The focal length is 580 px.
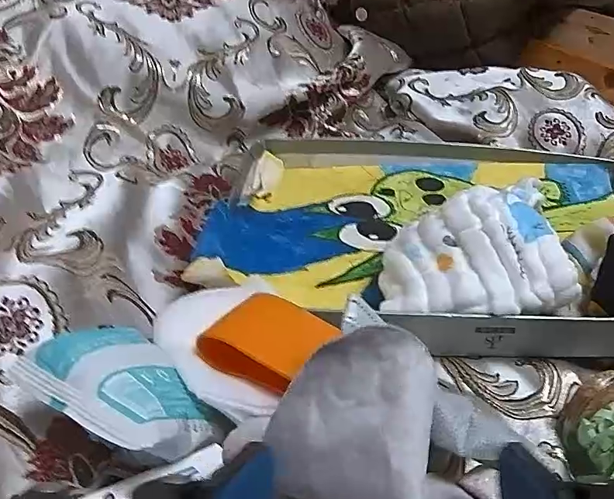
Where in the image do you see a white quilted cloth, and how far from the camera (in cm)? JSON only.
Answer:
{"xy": [480, 262], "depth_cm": 32.9}

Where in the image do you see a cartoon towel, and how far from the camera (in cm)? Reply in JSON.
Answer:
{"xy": [301, 239], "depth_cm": 45.3}

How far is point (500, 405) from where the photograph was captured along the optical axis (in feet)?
0.990

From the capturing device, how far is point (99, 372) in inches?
8.01

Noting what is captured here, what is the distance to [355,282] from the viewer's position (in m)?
0.404

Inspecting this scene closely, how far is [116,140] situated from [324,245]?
0.252 meters

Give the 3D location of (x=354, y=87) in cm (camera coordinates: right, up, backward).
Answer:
(5.5, 20.0, -69.5)

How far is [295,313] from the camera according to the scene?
28.4 centimetres

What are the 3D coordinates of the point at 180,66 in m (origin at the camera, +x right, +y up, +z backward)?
(-0.136, 0.193, -0.580)

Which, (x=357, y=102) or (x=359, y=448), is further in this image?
(x=357, y=102)

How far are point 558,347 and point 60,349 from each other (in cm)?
27.6

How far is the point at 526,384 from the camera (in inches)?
12.40

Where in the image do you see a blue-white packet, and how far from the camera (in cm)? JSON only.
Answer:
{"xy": [123, 394], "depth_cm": 19.7}

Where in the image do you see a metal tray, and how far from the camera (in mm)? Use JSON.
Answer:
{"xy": [573, 336], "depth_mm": 319}

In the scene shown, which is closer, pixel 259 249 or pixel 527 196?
pixel 527 196

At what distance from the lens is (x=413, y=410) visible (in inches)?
5.83

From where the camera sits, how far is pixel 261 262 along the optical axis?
16.30 inches

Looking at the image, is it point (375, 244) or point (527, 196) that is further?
point (375, 244)

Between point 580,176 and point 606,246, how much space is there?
18.5cm

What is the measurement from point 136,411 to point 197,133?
44.8 cm

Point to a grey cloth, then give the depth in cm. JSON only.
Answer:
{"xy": [371, 441], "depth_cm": 14.5}

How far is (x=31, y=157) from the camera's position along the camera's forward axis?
487mm
